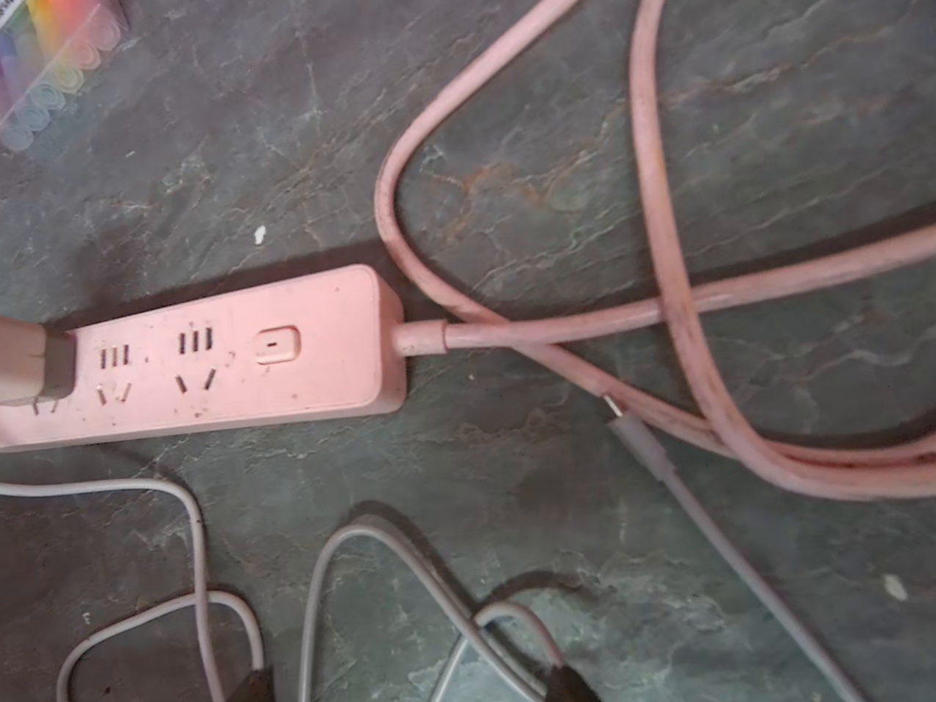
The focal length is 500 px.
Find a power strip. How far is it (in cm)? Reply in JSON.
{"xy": [271, 353], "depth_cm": 16.8}
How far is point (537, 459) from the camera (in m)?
0.16
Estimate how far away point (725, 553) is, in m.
0.14
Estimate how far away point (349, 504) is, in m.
0.18
